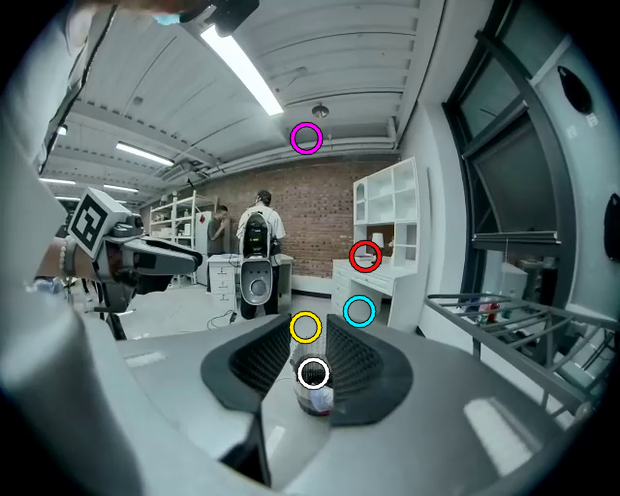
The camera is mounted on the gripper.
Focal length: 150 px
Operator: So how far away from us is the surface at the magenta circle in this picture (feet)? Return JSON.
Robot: {"result_ft": 8}
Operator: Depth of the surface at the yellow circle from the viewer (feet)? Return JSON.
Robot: {"result_ft": 5}
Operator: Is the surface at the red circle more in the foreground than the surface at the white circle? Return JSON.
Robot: {"result": false}
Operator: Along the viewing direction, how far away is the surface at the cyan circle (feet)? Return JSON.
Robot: {"result_ft": 5}
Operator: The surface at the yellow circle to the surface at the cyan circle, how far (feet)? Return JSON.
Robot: {"result_ft": 2}
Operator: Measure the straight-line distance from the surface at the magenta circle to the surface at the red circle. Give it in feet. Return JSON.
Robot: {"result_ft": 7}
